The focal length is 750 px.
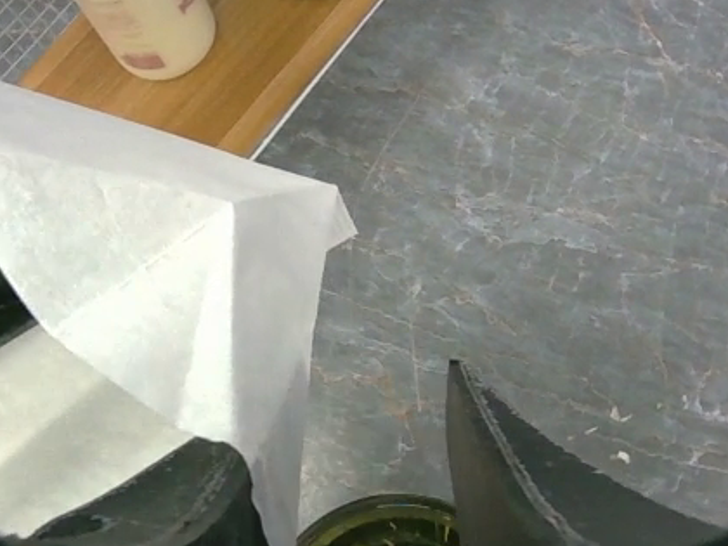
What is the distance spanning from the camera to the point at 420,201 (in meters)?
0.51

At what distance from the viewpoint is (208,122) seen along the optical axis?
535mm

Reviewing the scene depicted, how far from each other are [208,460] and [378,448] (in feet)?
1.21

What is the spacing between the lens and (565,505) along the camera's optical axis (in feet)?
0.26

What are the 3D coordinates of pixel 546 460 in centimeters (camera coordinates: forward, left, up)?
(9.4, -2.3, -2.4)

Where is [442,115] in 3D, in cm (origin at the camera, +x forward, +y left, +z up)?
(52.6, -5.5, 11.0)

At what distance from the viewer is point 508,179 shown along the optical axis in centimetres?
50.2

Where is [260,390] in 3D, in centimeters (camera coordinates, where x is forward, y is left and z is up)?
(12.7, 1.7, -2.0)

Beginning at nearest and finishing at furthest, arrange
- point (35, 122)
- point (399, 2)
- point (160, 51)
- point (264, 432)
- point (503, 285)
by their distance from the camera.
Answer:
1. point (264, 432)
2. point (35, 122)
3. point (503, 285)
4. point (160, 51)
5. point (399, 2)

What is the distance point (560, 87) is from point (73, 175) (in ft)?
1.48

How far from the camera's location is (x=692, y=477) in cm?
42.3

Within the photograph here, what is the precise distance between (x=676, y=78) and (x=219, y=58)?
12.79 inches

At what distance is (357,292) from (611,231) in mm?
169

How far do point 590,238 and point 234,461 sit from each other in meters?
0.42

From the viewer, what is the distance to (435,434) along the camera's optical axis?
0.45 metres

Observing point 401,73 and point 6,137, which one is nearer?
point 6,137

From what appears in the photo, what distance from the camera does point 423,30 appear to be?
55.2 cm

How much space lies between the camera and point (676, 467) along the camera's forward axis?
426mm

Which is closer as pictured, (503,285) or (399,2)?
(503,285)

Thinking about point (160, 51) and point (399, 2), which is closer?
point (160, 51)

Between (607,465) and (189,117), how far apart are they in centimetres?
36.4

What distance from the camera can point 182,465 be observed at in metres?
0.09

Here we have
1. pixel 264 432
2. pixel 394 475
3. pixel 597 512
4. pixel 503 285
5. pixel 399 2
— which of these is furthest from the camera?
pixel 399 2
